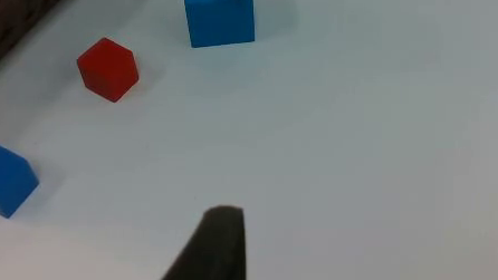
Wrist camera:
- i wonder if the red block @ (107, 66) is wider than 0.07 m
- Nope
